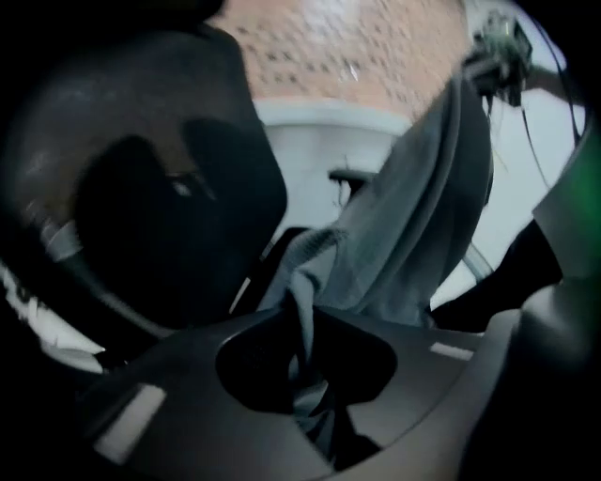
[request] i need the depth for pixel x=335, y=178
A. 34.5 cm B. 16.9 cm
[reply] A
